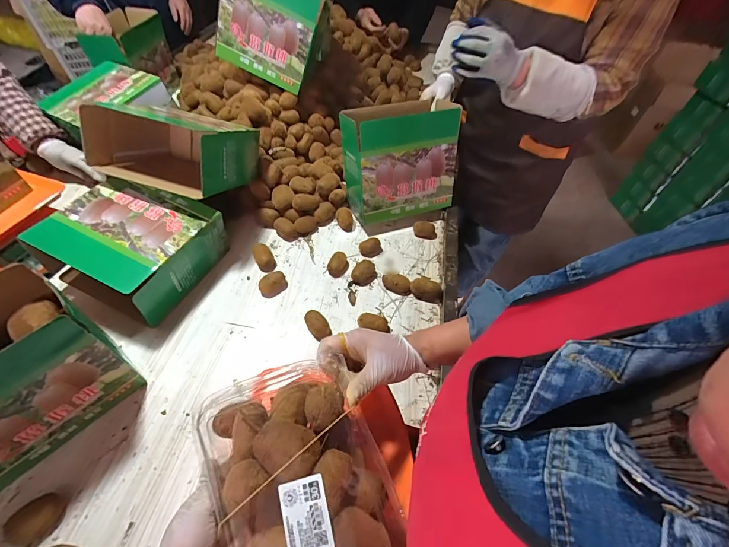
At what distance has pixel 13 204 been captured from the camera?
27.77 inches

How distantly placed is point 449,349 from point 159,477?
0.48 m

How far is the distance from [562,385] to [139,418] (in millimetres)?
631

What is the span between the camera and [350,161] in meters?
0.81

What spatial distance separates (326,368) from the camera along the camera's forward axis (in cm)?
39.6

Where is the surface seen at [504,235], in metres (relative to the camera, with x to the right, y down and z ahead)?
(0.504, -0.137, 1.250)

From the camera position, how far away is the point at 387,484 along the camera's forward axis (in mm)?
362

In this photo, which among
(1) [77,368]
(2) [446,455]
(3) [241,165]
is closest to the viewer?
(2) [446,455]

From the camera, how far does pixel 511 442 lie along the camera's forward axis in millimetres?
242

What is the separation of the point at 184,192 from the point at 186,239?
0.315 feet

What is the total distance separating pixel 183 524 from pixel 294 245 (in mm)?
604

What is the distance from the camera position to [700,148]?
3.902 feet

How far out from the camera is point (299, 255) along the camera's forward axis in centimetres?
81.7

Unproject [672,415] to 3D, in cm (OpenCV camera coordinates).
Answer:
(16.9, 7.8, 19.0)

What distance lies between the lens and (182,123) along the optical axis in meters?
0.71

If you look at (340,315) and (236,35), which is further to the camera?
(236,35)

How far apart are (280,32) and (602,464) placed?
1107 millimetres

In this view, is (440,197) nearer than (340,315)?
No

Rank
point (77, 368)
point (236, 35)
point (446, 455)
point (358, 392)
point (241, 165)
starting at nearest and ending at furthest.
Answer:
point (446, 455)
point (358, 392)
point (77, 368)
point (241, 165)
point (236, 35)

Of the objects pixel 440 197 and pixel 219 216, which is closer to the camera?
pixel 219 216

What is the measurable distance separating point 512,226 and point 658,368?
111.3 centimetres

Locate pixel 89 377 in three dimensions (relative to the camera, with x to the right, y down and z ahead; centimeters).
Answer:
(-40.2, 15.2, 50.7)

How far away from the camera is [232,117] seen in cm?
98.8
